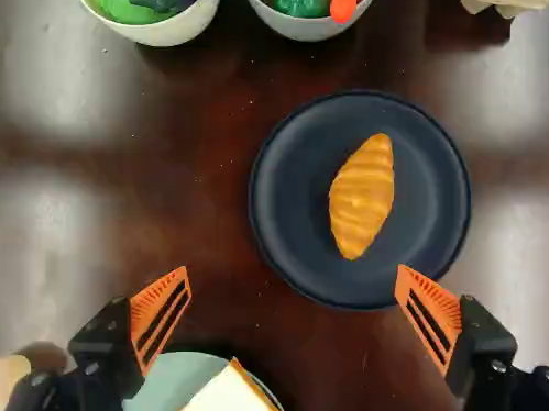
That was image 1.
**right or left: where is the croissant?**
right

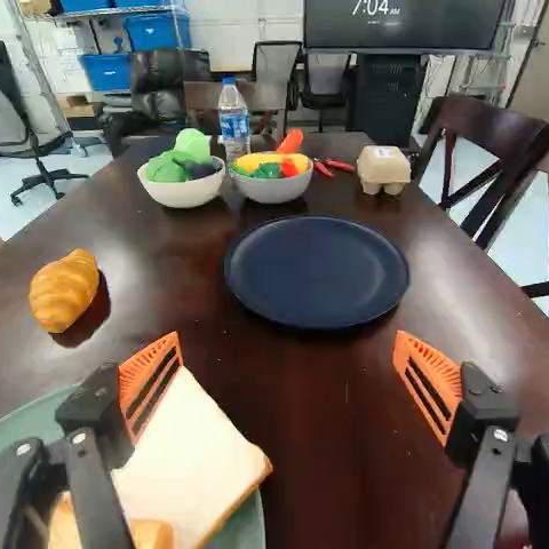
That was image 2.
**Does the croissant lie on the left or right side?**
left

